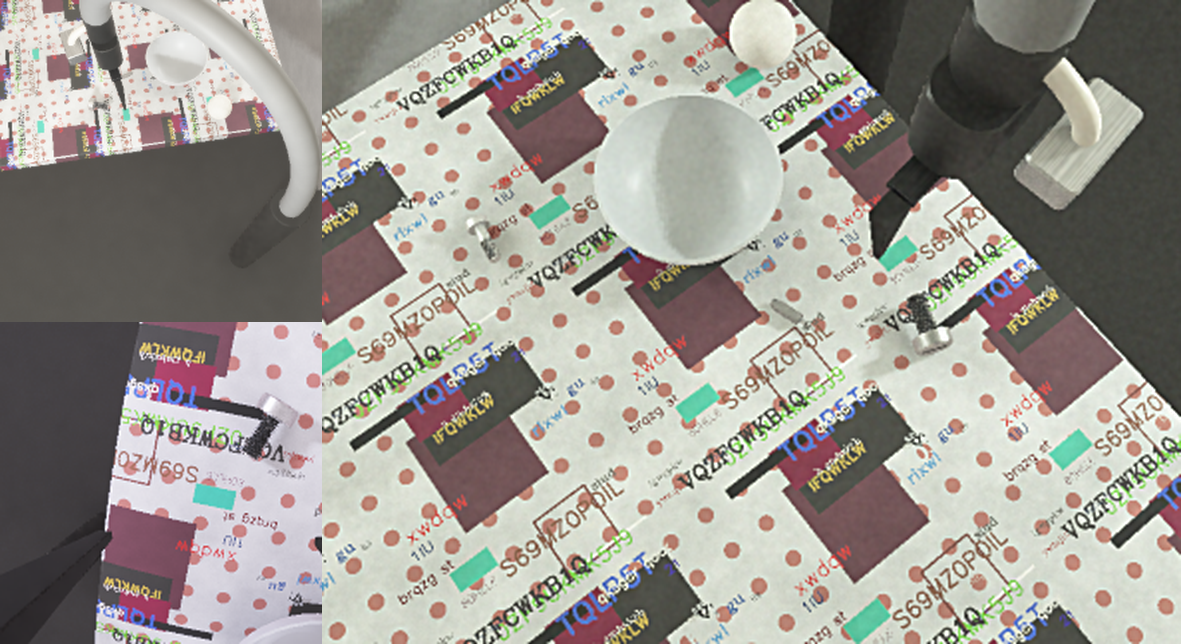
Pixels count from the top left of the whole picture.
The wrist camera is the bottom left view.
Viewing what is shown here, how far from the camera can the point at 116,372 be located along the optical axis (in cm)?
90.4

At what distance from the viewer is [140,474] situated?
28.7 centimetres

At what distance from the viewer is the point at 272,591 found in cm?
28.6

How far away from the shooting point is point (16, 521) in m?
1.068

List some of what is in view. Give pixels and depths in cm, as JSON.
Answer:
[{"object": "bolt", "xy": [269, 422], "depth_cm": 23.8}]

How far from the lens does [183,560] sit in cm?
29.5

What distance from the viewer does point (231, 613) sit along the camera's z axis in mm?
298

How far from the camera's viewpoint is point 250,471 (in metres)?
0.268

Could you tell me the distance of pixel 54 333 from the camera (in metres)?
0.918

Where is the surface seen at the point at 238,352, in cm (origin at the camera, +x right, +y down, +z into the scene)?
(5.7, -9.9, 25.1)

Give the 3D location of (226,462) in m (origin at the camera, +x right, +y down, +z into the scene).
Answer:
(0.050, -0.016, 0.270)
